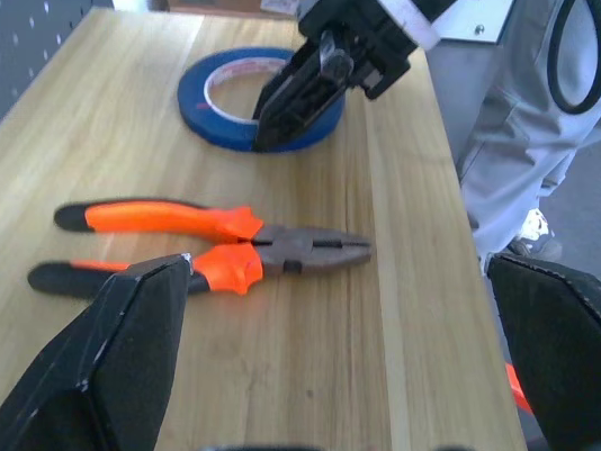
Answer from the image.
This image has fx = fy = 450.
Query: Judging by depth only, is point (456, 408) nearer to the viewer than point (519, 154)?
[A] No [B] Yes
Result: [B]
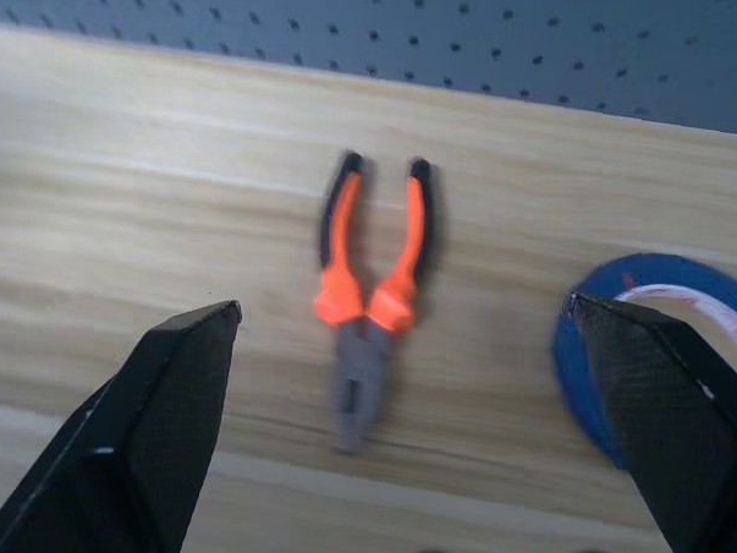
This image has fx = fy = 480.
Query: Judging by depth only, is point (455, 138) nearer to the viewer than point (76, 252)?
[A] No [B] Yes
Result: [A]
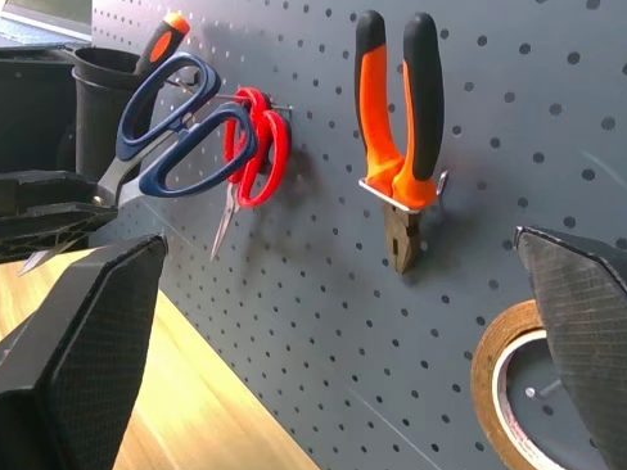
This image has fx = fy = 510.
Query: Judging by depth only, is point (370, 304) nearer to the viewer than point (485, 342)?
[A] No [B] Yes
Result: [A]
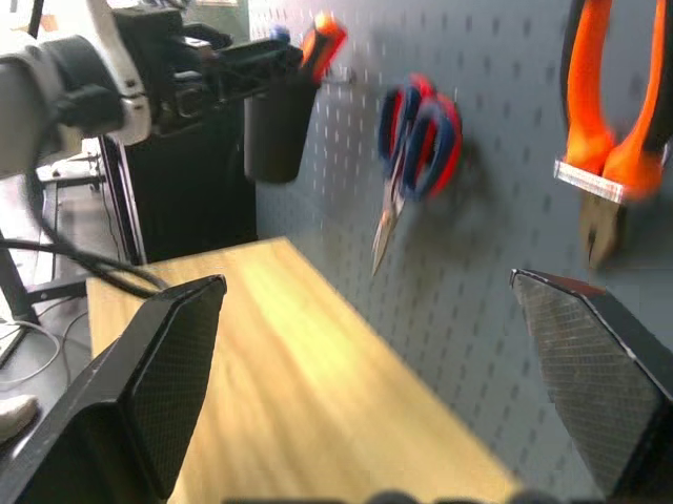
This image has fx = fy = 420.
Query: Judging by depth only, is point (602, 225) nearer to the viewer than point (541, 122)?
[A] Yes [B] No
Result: [A]
